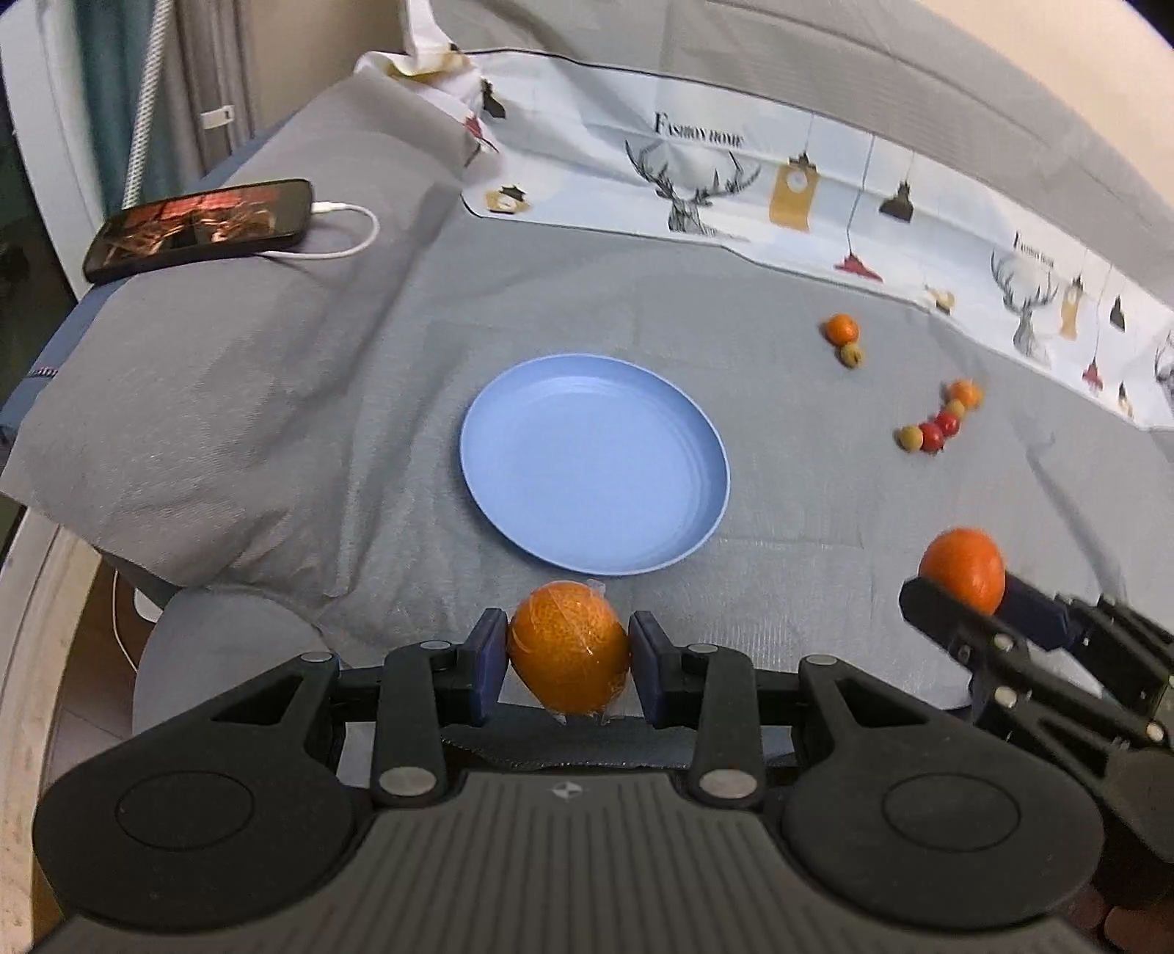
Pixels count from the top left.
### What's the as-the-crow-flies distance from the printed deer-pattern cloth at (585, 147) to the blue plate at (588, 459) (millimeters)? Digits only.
469

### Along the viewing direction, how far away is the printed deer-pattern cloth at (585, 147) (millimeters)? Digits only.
607

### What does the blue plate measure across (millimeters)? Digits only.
194

